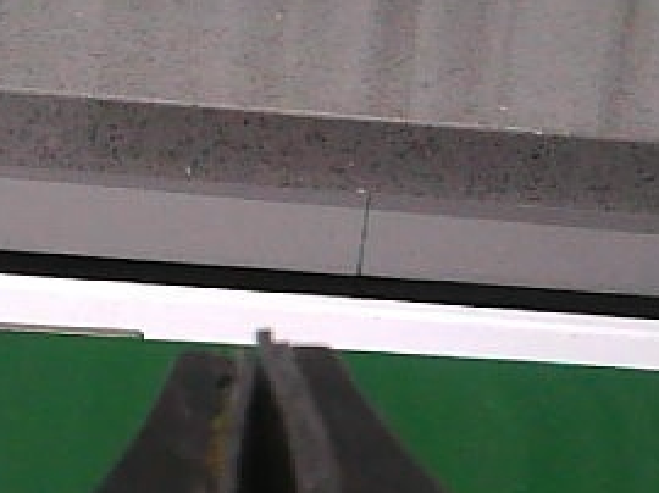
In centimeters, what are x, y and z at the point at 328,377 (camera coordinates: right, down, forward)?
(0.0, 1.1, 10.5)

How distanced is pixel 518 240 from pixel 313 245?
0.103 meters

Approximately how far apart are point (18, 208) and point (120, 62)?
0.094 meters

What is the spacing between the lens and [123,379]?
1.265 feet

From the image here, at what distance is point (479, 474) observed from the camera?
363 millimetres

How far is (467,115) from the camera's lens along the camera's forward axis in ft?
1.963

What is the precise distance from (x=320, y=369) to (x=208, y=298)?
49.6 centimetres

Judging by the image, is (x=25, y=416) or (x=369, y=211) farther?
(x=369, y=211)

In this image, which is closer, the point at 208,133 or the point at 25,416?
the point at 25,416

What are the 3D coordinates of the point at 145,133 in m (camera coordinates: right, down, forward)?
(-0.089, -0.054, 0.572)

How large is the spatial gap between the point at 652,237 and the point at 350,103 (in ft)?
0.546

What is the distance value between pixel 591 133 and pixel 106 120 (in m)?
0.236

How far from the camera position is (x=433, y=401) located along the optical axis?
15.63 inches

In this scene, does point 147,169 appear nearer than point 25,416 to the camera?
No

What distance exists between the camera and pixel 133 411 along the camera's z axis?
37.1 cm

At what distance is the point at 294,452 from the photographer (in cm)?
9.1

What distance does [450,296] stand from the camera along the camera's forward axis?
62.9 centimetres

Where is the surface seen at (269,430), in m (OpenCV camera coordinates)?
(-0.005, 0.015, 0.099)

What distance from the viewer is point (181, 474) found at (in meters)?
0.086

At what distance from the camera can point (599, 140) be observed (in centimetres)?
58.9

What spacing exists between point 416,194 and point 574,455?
0.237 meters
